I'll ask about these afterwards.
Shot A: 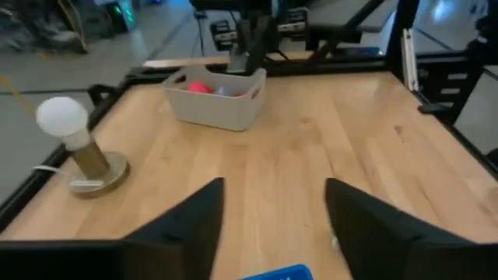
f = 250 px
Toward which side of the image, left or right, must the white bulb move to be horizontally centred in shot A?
right
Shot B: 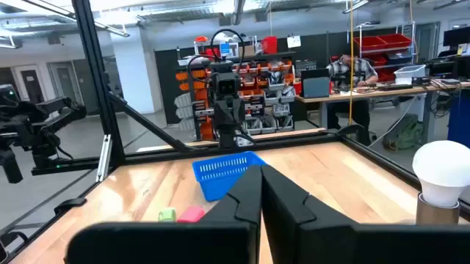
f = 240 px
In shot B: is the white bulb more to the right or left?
right
